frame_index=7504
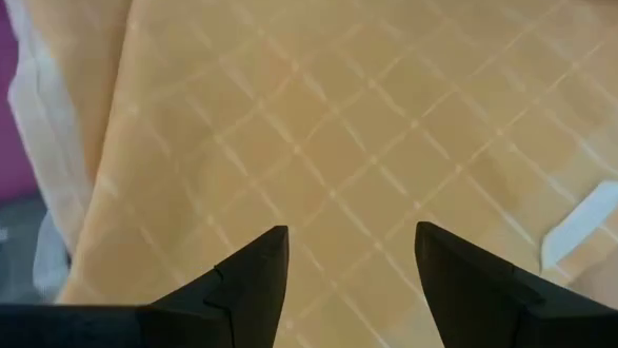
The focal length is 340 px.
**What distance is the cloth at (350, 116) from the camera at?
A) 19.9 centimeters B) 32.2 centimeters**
A)

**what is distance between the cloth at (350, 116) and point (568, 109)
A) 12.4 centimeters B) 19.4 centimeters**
A)

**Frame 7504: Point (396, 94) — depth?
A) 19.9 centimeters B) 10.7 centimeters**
A)

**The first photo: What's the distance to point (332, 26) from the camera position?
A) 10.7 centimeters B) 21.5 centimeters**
B)

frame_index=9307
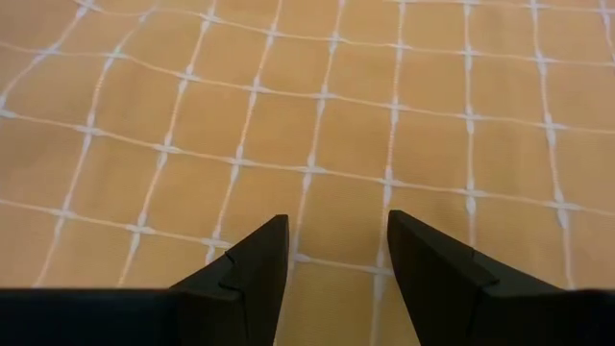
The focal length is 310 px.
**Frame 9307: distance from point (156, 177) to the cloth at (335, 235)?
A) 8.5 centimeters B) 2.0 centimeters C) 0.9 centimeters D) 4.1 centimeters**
A)

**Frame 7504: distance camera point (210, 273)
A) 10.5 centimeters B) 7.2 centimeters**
B)

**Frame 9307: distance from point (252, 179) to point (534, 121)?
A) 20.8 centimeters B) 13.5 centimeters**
B)

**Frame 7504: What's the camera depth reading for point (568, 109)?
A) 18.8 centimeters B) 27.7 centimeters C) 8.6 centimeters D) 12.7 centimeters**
A)

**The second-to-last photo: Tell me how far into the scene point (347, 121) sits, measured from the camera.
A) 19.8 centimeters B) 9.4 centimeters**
A)

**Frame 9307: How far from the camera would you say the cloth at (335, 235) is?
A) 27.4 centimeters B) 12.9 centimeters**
B)

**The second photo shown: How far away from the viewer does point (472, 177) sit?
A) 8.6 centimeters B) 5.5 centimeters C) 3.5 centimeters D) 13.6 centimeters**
D)

